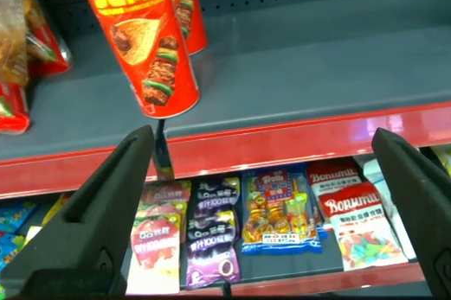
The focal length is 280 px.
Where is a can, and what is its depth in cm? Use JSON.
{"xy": [135, 10], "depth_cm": 21.1}
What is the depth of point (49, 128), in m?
0.29
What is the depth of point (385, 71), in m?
0.30
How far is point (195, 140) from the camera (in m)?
0.25
